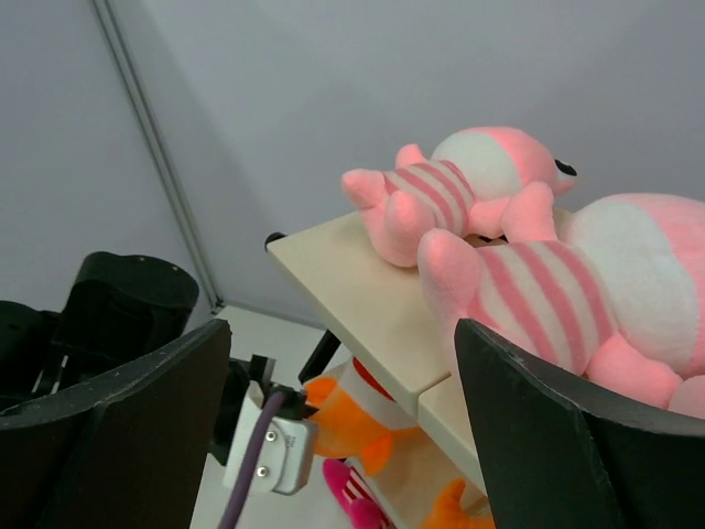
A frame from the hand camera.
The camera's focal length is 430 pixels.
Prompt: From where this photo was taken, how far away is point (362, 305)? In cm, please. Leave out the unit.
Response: 31.8

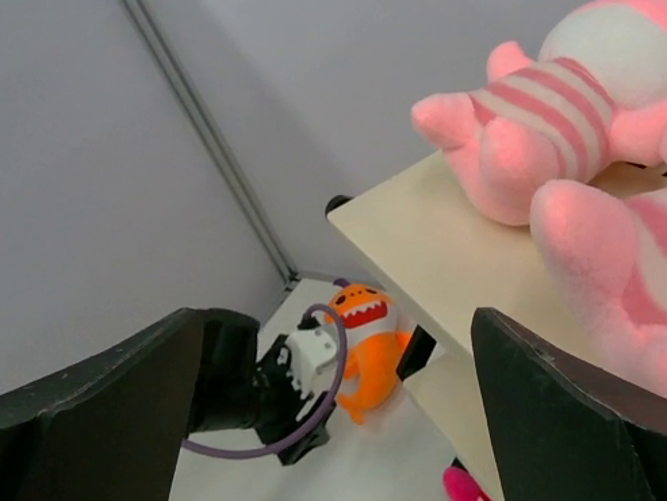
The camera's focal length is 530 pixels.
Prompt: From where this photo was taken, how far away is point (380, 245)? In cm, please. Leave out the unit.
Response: 32.9

